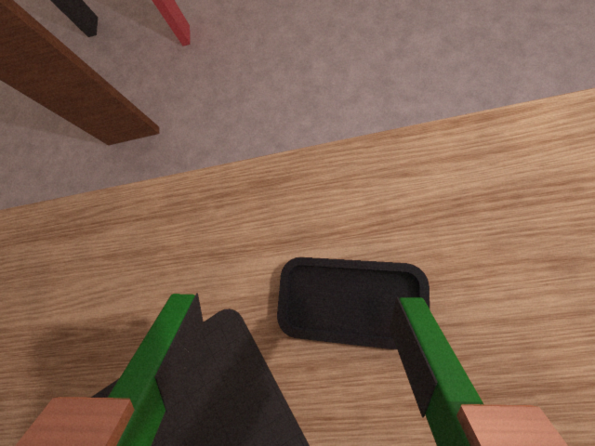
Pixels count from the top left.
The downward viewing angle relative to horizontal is 73°.
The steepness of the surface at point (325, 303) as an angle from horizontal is 0°.
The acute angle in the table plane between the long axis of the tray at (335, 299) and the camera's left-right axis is 4°.
